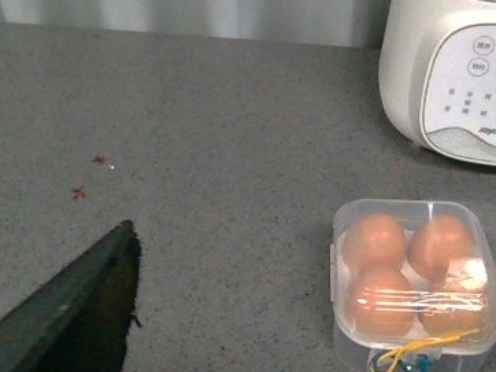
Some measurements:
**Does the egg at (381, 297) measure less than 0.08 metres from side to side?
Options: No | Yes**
Yes

